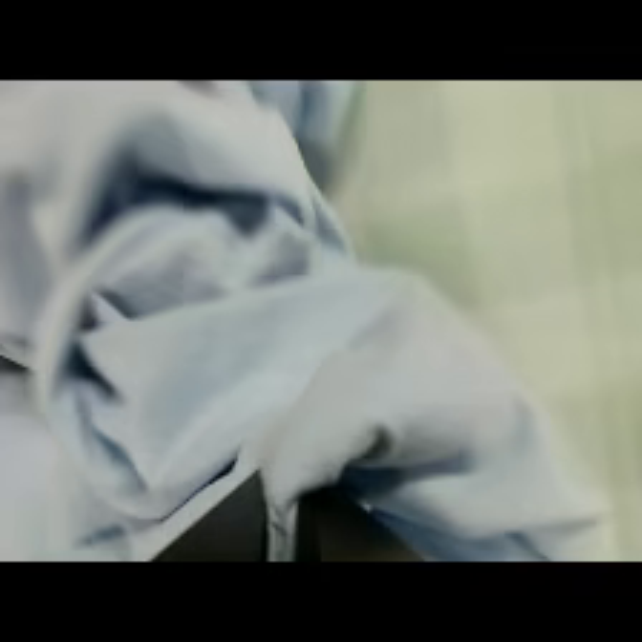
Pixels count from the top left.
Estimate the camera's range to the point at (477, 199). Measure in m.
About 0.298 m.
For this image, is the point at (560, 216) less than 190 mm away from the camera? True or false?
False.
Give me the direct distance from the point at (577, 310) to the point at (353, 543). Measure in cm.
About 20.1 cm.
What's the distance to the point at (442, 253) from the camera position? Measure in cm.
About 30.0 cm.
